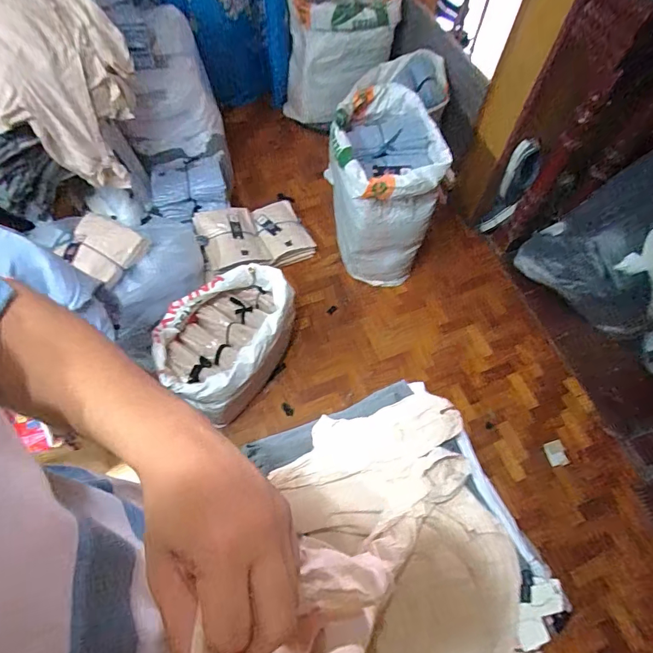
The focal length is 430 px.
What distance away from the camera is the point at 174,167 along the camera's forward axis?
5.280 ft

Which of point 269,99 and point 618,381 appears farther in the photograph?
point 269,99

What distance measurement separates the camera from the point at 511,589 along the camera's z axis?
2.150ft

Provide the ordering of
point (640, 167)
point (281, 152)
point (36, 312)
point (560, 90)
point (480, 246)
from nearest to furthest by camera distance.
point (36, 312) < point (560, 90) < point (640, 167) < point (480, 246) < point (281, 152)

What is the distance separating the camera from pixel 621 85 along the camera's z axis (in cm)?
115.8

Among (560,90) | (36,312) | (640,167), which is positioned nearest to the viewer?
(36,312)

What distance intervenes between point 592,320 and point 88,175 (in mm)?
1733

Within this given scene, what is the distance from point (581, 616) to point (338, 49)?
2.08 meters

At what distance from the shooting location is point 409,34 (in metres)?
1.75

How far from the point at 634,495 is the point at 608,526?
0.12 metres

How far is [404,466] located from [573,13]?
1.21 meters

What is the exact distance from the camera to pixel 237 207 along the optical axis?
5.253 ft

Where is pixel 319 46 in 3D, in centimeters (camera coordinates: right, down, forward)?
(-2.7, -112.3, 171.9)

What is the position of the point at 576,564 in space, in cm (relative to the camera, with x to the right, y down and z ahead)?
(72.4, 68.8, 124.2)

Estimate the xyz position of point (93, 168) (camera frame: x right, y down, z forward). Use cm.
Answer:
(-64.4, -43.7, 118.8)

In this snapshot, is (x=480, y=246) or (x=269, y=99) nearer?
(x=480, y=246)

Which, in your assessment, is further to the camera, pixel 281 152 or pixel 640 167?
pixel 281 152

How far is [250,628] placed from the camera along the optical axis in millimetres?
219

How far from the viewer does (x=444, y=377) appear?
148.1cm

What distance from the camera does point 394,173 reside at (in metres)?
1.25

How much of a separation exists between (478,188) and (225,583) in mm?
1717

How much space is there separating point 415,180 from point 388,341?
0.57 metres

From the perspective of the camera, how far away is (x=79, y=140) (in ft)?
3.61
